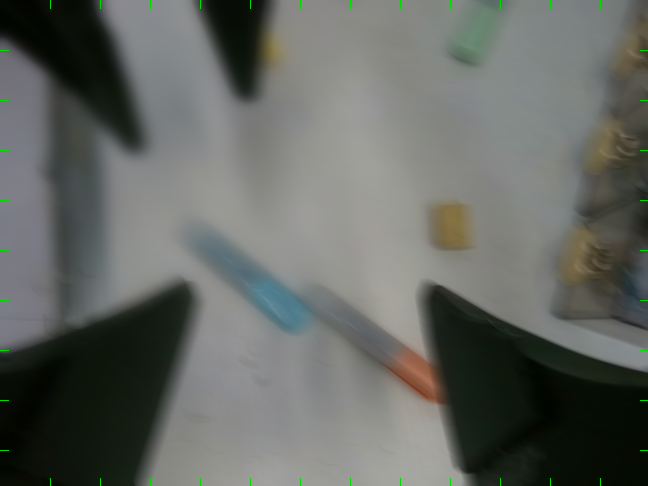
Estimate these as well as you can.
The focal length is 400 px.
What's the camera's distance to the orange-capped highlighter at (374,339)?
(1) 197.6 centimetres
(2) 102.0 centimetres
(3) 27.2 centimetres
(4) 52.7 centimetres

(3) 27.2 centimetres

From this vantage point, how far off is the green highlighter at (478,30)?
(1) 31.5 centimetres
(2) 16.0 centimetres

(1) 31.5 centimetres

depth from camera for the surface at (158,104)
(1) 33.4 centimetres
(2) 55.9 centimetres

(1) 33.4 centimetres

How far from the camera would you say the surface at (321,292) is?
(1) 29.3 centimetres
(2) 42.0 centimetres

(1) 29.3 centimetres

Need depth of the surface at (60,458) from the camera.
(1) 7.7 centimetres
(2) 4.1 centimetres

(1) 7.7 centimetres

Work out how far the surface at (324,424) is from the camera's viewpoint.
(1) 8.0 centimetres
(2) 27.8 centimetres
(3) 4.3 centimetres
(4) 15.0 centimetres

(2) 27.8 centimetres

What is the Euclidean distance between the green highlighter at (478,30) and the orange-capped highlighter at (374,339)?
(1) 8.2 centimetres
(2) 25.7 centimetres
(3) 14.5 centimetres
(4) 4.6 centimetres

(2) 25.7 centimetres

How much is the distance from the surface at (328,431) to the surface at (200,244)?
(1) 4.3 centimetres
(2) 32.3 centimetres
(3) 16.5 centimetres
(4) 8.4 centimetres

(3) 16.5 centimetres

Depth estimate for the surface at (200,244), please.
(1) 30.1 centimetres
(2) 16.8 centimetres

(1) 30.1 centimetres

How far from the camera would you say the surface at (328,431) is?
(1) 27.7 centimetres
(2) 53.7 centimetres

(1) 27.7 centimetres

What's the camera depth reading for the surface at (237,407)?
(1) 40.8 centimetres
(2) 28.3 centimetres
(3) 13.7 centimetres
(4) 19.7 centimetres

(2) 28.3 centimetres

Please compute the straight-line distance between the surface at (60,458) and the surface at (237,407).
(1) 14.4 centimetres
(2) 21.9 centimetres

(2) 21.9 centimetres

